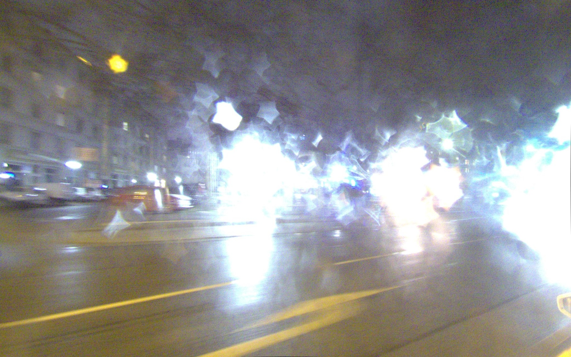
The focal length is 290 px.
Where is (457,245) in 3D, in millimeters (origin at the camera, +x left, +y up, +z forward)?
(-4225, -1550, 7264)

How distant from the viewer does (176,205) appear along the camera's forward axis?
51.1 feet

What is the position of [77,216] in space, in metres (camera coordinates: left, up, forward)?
(8.60, -1.40, 11.98)

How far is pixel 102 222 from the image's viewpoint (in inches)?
397

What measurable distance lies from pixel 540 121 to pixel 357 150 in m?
25.6

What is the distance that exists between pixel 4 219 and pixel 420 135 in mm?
31389

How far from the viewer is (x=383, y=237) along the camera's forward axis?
326 inches

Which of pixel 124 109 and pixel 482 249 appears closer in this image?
pixel 482 249

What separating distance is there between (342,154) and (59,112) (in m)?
54.3

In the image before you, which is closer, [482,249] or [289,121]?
[482,249]

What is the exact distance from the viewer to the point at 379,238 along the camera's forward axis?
850 cm

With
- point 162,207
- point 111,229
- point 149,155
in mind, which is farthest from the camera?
point 149,155

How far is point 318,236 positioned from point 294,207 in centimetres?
384

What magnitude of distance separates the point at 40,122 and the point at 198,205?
23650 millimetres

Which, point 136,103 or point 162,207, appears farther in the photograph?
point 136,103

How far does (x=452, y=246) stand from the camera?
23.7ft

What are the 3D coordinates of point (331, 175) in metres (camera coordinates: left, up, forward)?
(-6.67, 0.68, 44.63)

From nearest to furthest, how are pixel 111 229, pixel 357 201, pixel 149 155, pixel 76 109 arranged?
pixel 111 229
pixel 357 201
pixel 76 109
pixel 149 155

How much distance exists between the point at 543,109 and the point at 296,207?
24451mm

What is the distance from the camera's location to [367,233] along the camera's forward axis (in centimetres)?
945

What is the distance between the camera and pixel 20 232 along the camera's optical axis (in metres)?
8.12

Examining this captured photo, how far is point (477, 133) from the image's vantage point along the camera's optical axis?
1370 inches

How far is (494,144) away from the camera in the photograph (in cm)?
3864
